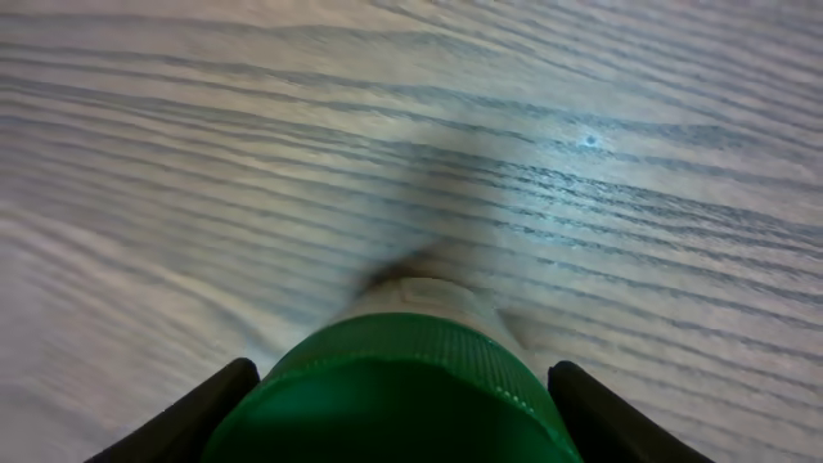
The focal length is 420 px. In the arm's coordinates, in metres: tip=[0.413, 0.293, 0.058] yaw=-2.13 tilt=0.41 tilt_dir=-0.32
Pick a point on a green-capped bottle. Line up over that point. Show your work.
Green-capped bottle: pixel (400, 378)
Where the gripper would land: (407, 382)
Gap right in the picture ≈ 0.002 m
Gap up in the picture ≈ 0.013 m
Picture right, in the arm's axes = (cos(yaw), sin(yaw)) = (cos(-2.13), sin(-2.13)) = (-0.531, -0.848)
Picture up, in the arm's axes = (-sin(yaw), cos(yaw)) = (0.848, -0.531)
Move = gap right · picture right + gap up · picture up = 0.002 · (-0.531, -0.848) + 0.013 · (0.848, -0.531) = (0.010, -0.009) m
New position = tip + move = (0.413, 0.293) + (0.010, -0.009) = (0.423, 0.284) m
Distance to move = √(0.010² + (-0.009)²) = 0.013 m
Lined up before moving (within 0.02 m)? 0.013 < 0.02, so yes
